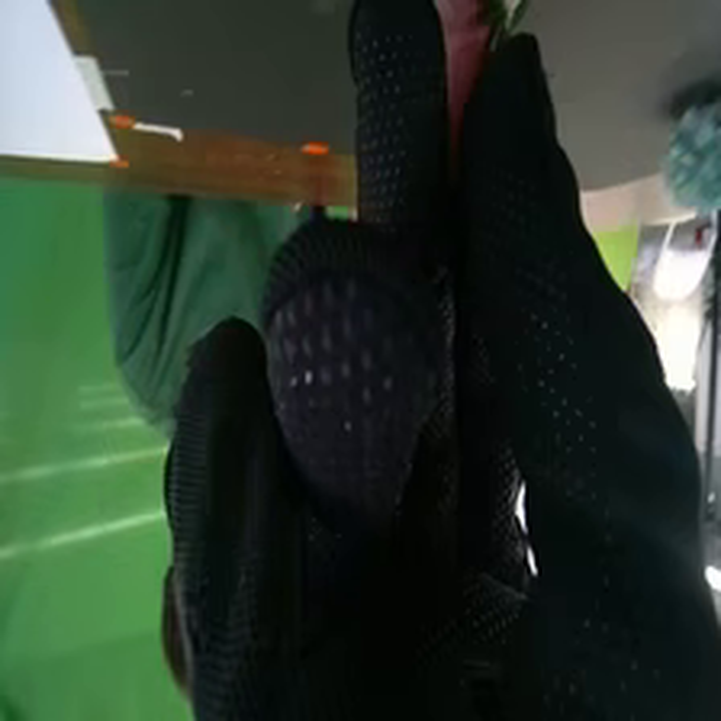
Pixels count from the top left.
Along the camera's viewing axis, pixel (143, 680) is 101.7 cm out.
